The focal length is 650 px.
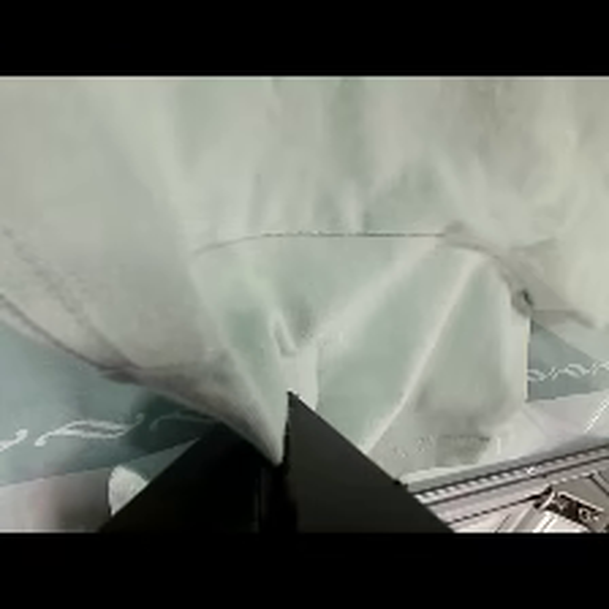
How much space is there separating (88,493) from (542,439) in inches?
10.07

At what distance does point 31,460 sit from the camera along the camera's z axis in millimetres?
195

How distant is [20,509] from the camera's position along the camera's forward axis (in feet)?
0.677

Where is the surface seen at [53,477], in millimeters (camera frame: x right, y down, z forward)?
(-72, 51, 204)

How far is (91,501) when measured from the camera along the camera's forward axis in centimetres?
21.9

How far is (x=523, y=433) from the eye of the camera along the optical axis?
0.346 metres

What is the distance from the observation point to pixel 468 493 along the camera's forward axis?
1.188 ft

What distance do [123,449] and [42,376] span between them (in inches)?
1.75

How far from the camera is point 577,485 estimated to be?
1.363 ft

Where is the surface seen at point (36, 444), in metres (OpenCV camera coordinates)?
(-0.073, 0.038, 0.192)

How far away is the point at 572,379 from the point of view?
33.2 centimetres

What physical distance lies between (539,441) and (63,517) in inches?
10.27

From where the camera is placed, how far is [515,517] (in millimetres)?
418

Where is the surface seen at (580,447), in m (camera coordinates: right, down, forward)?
(0.182, 0.081, 0.400)

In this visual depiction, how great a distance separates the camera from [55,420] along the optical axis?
0.188m
